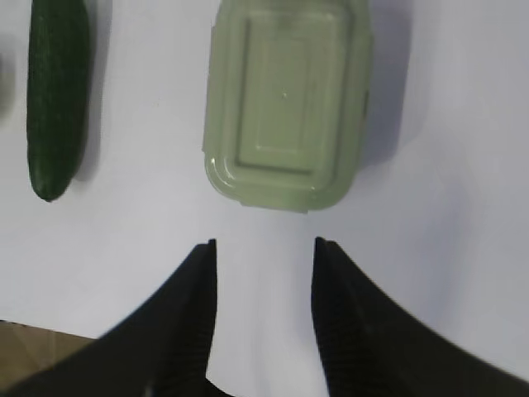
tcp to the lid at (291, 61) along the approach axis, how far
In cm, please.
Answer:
16.2 cm.
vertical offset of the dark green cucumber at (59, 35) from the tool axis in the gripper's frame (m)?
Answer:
0.047 m up.
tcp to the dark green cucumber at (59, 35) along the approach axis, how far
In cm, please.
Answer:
23.4 cm.
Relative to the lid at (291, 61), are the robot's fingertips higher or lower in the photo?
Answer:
Lower.
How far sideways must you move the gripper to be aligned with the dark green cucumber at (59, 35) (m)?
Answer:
0.149 m to the left.
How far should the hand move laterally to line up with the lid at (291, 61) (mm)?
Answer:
21 mm to the right.
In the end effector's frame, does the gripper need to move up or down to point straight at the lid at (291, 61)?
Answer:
Up.
